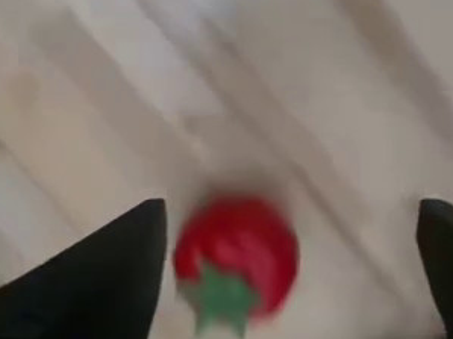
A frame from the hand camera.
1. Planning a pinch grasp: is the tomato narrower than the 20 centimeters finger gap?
yes
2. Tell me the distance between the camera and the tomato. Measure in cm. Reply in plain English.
The tomato has a depth from the camera of 24.1 centimeters.
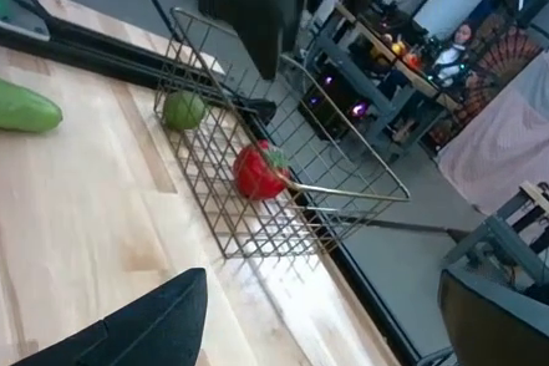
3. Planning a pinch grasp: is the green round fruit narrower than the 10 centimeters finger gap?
yes
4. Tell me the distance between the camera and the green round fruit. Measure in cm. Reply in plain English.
The green round fruit has a depth from the camera of 49.3 centimeters.
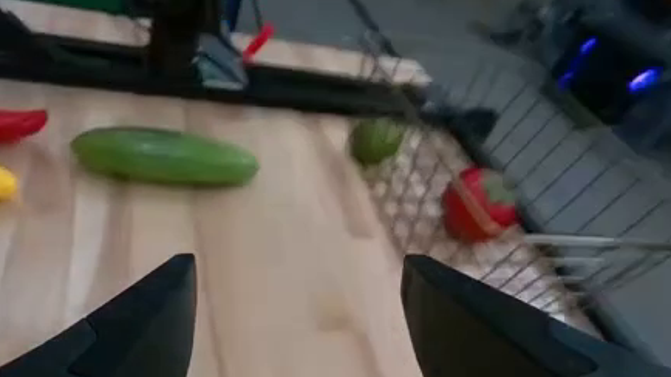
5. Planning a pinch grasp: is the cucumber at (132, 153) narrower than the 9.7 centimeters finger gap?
yes
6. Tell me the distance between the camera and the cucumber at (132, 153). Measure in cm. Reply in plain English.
The cucumber at (132, 153) has a depth from the camera of 42.6 centimeters.
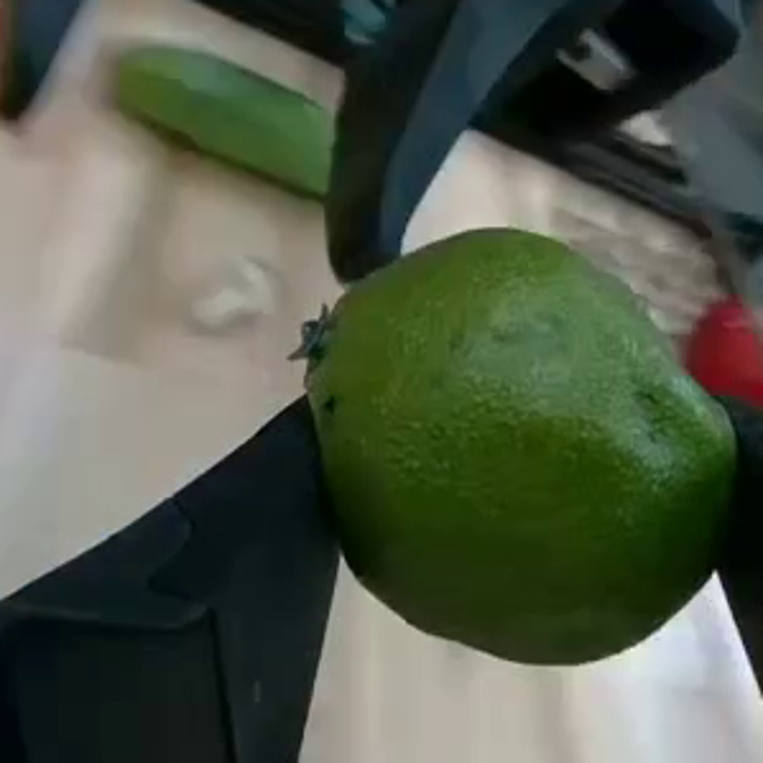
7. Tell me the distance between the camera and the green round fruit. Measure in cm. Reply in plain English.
The green round fruit has a depth from the camera of 8.2 centimeters.
